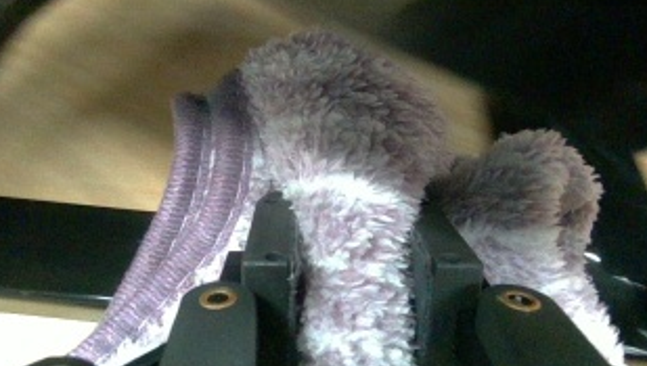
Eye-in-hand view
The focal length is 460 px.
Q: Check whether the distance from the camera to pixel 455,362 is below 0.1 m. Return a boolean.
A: True
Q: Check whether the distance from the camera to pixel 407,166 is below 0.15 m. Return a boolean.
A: True
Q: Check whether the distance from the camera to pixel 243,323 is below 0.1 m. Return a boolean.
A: True
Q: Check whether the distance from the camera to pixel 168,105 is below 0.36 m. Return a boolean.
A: True
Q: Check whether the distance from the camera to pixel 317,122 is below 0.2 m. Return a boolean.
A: True
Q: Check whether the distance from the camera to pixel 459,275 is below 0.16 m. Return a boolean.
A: True
